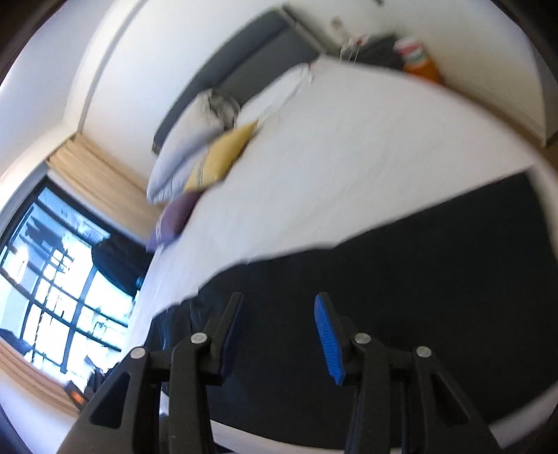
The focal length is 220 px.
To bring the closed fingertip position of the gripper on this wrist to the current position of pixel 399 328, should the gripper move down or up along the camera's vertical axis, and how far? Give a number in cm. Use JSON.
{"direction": "down", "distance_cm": 3.7}

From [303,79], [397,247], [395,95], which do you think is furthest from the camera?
[303,79]

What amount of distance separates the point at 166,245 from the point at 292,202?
1053 mm

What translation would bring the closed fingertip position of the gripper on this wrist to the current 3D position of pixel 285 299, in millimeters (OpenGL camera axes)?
(5, -33, -119)

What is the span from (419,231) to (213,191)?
90.7 cm

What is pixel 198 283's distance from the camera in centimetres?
50.9

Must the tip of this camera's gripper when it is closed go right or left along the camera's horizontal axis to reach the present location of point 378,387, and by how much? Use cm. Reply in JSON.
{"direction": "right", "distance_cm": 3.0}

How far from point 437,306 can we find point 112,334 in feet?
9.192

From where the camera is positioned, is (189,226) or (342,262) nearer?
(342,262)

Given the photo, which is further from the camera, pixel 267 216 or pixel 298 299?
pixel 267 216

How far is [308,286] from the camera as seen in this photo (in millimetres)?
239

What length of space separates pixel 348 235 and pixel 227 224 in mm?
403

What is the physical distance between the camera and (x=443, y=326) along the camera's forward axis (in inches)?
4.86

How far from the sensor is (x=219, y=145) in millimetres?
991

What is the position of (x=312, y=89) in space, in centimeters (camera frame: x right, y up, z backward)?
(15.8, 73.8, -85.8)

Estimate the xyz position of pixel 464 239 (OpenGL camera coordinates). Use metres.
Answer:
(0.168, 0.001, -0.143)

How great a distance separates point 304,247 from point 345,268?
0.274 ft

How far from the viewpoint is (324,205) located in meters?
0.322

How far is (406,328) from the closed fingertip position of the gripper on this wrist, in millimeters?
110

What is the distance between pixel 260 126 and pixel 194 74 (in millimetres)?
1086

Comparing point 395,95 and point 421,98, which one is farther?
point 395,95

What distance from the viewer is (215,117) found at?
124.3 cm

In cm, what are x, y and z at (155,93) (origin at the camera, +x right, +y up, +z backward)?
(-123.4, 145.7, -148.6)

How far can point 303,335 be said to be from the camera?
206mm

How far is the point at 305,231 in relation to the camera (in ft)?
1.047

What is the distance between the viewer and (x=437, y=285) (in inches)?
5.72

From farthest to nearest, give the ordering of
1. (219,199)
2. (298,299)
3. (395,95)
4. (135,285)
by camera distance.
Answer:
1. (135,285)
2. (219,199)
3. (395,95)
4. (298,299)
